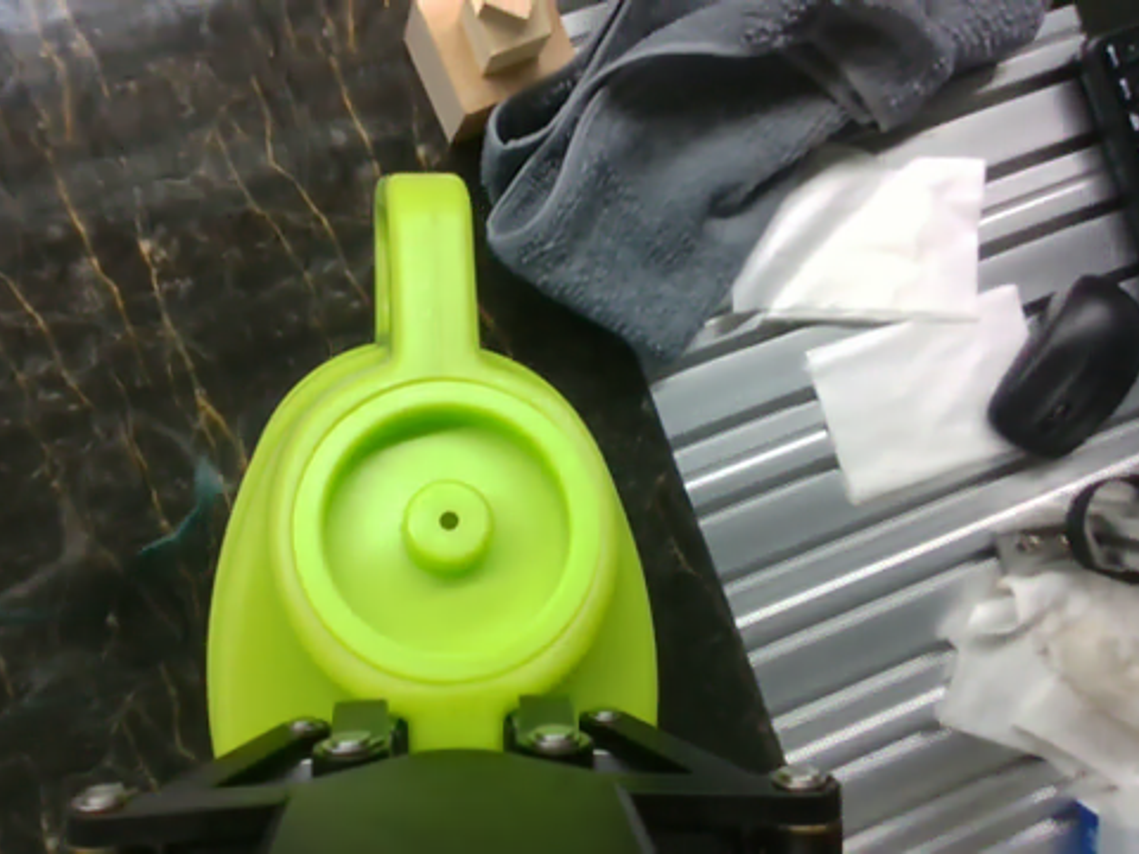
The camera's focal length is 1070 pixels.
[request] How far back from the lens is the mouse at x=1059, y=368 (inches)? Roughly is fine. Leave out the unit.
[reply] 23
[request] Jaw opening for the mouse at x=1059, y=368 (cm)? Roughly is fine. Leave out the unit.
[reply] 6
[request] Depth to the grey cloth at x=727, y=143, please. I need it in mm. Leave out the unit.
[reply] 532
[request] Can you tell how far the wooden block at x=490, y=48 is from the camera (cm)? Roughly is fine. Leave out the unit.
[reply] 47
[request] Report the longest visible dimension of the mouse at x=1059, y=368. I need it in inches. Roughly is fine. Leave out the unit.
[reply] 4
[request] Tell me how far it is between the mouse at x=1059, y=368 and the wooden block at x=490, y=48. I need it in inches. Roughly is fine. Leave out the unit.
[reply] 14
